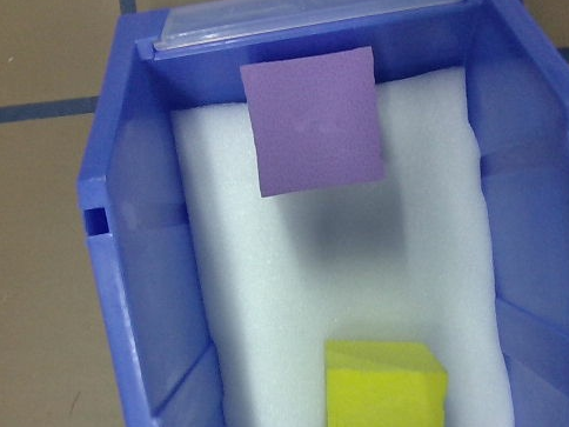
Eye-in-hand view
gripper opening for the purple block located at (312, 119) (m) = 0.058
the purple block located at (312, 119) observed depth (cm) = 25.2
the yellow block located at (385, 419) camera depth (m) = 0.265
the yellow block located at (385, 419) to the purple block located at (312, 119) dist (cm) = 14.7
